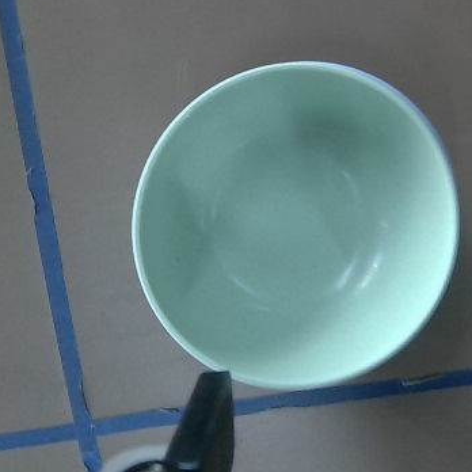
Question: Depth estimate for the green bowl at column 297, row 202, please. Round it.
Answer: Somewhere near 0.32 metres.

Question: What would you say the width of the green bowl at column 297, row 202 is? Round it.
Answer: About 0.14 metres.

